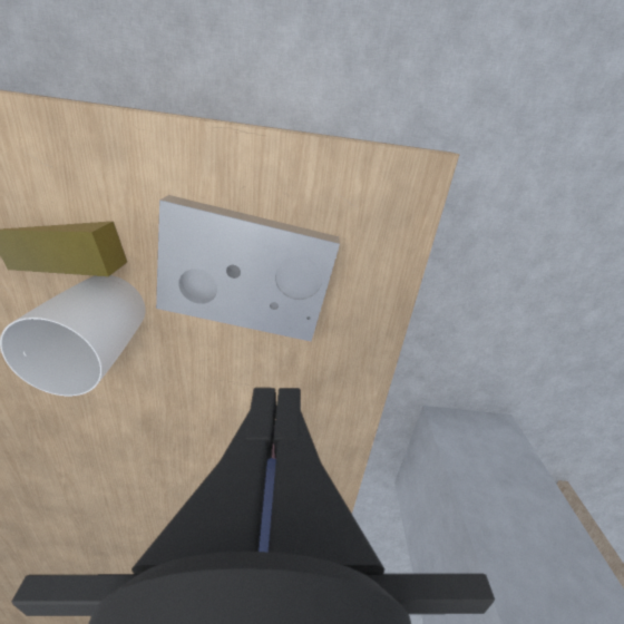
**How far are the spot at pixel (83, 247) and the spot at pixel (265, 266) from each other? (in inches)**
7.5 in

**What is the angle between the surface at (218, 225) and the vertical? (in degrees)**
90 degrees

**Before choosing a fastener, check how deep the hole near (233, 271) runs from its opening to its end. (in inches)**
0.7 in

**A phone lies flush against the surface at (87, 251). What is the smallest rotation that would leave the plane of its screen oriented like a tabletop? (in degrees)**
16 degrees

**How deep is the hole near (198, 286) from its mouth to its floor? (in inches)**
0.5 in

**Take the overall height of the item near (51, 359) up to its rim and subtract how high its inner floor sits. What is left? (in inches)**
4.4 in

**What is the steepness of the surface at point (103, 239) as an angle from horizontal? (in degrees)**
90 degrees

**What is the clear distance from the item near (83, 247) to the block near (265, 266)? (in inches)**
1.7 in

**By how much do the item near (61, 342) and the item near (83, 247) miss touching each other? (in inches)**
0.4 in

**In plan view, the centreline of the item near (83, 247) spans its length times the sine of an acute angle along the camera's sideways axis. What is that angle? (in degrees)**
84 degrees

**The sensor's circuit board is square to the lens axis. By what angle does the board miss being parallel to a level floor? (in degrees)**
29 degrees

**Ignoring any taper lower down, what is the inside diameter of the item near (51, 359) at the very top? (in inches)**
3.6 in

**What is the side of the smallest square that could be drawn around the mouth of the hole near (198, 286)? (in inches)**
1.7 in

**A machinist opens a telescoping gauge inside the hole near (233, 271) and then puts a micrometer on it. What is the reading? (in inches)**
0.6 in

